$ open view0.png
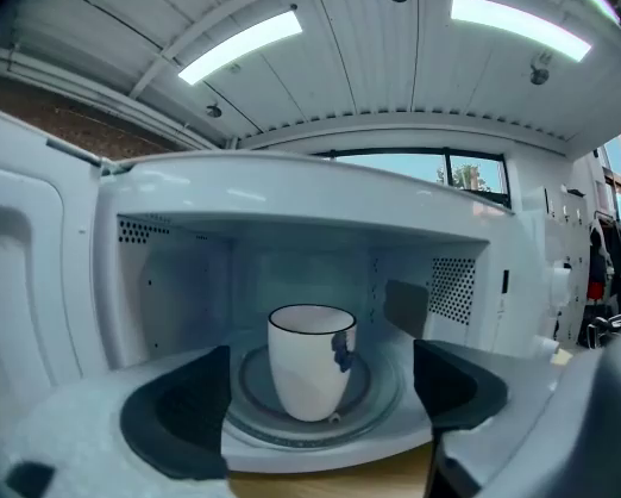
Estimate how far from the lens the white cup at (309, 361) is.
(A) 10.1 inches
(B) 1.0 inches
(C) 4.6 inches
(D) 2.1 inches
C
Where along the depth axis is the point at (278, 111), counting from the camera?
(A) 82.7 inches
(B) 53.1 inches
A
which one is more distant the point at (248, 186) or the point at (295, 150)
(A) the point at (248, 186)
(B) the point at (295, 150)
B
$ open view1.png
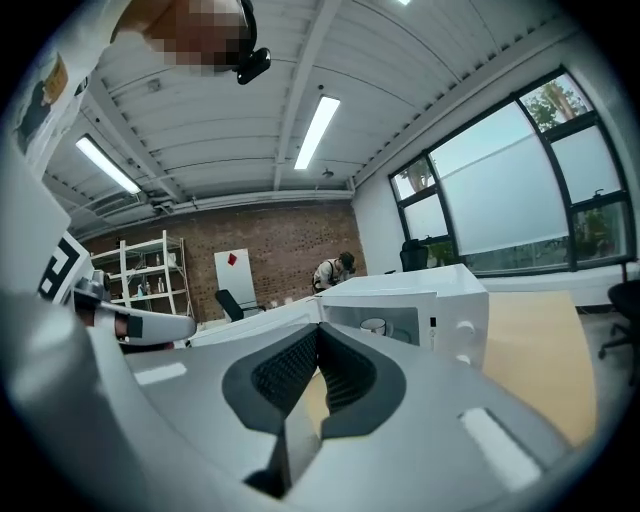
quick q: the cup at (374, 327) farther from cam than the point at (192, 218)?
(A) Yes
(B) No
B
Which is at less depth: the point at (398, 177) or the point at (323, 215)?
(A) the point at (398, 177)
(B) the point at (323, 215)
A
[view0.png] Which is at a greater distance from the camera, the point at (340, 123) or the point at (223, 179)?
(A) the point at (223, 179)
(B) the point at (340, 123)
B
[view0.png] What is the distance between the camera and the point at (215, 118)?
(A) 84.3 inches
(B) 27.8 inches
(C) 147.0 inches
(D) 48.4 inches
A
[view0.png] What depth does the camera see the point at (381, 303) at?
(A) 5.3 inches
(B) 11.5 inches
B
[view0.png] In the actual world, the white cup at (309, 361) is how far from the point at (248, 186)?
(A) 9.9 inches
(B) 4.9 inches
B
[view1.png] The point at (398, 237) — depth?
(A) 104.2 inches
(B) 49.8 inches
A
